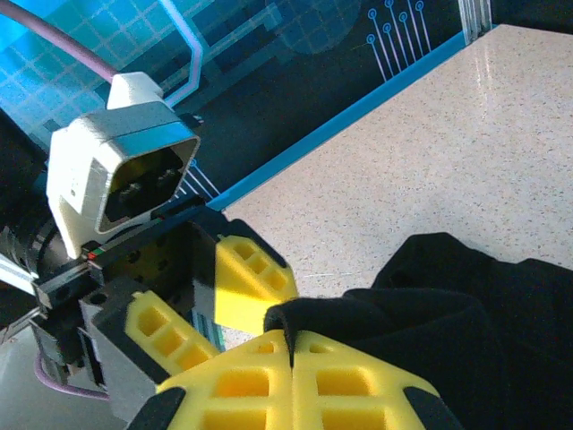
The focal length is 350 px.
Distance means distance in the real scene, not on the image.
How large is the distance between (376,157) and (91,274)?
0.506 meters

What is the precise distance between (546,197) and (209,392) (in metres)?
0.459

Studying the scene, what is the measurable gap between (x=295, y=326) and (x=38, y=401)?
2.371 feet

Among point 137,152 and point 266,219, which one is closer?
point 137,152

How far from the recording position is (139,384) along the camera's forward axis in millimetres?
124

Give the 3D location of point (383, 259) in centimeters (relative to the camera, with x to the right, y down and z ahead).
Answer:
(12.3, 5.2, 44.9)

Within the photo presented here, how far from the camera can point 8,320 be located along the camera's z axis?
32.61 inches

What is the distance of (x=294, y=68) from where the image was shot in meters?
0.666

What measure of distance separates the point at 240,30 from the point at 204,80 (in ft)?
0.344

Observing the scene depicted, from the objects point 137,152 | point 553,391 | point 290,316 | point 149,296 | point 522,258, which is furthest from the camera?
point 522,258

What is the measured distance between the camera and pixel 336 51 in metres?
0.670

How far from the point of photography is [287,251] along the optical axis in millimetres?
541

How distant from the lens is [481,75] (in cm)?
58.8

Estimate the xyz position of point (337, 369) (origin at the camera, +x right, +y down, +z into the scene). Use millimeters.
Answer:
(10, 31, 71)

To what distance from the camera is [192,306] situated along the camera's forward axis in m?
0.208

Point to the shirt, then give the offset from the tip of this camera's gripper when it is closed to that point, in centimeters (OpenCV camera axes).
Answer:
(358, 313), offset (1.9, -0.7, 0.9)

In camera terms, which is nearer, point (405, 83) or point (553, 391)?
point (553, 391)

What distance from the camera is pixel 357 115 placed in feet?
2.318
